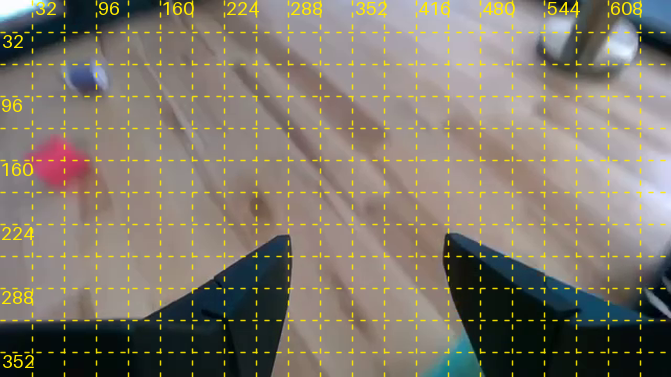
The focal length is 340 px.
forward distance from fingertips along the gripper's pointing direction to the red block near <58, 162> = 23.1 cm.
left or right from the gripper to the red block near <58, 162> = Left.
